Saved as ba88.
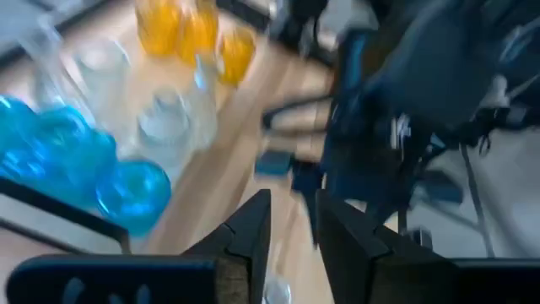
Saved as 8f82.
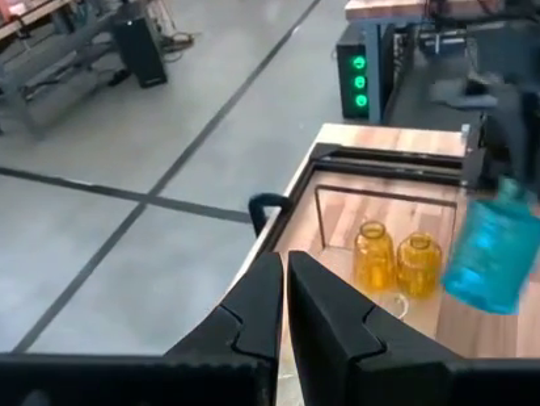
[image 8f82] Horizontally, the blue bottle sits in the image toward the right.
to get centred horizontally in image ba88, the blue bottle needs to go right.
